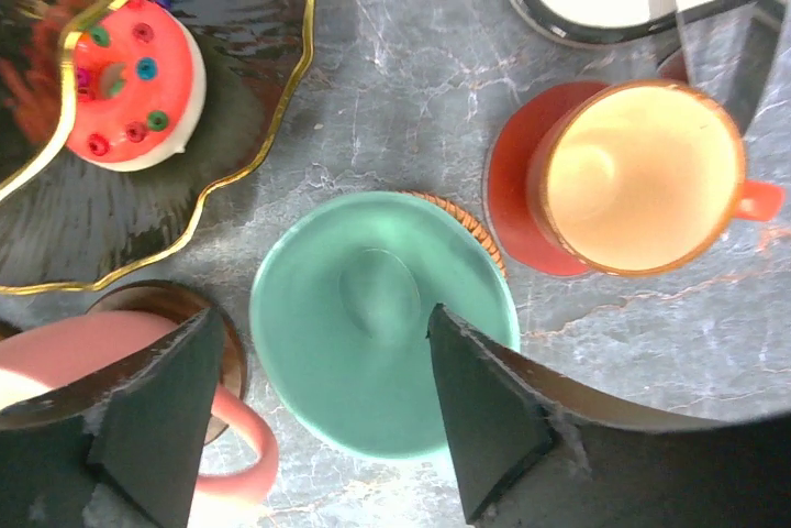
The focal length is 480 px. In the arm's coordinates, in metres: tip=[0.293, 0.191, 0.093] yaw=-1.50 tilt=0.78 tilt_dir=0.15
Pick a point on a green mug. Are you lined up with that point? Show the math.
Green mug: pixel (376, 257)
Where the gripper would land if lowered vertically: (337, 288)
Offset right in the picture ~ 0.017 m
Offset up in the picture ~ 0.013 m
Picture right, in the arm's axes = (cos(yaw), sin(yaw)) = (cos(-1.50), sin(-1.50)) = (0.071, -0.997)
Picture up, in the arm's axes = (-sin(yaw), cos(yaw)) = (0.997, 0.071)
Move = offset right * picture right + offset up * picture up = 0.017 * (0.071, -0.997) + 0.013 * (0.997, 0.071) = (0.014, -0.016) m
Target = tip + move = (0.293, 0.191) + (0.014, -0.016) = (0.307, 0.175) m
Distance to move = sqrt(0.014**2 + (-0.016)**2) = 0.021 m
Lined up (within 0.02 m)? 0.021 >= 0.02, so no
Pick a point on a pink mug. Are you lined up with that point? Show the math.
Pink mug: pixel (36, 362)
Where the gripper would land if lowered vertically: (337, 288)
Offset right in the picture ~ -0.080 m
Offset up in the picture ~ -0.008 m
Picture right, in the arm's axes = (cos(yaw), sin(yaw)) = (cos(-1.50), sin(-1.50)) = (0.071, -0.997)
Picture up, in the arm's axes = (-sin(yaw), cos(yaw)) = (0.997, 0.071)
Move = offset right * picture right + offset up * picture up = -0.080 * (0.071, -0.997) + (-0.008) * (0.997, 0.071) = (-0.014, 0.079) m
Target = tip + move = (0.293, 0.191) + (-0.014, 0.079) = (0.279, 0.270) m
Distance to move = sqrt((-0.014)**2 + 0.079**2) = 0.080 m
Lined up (within 0.02 m)? 0.080 >= 0.02, so no
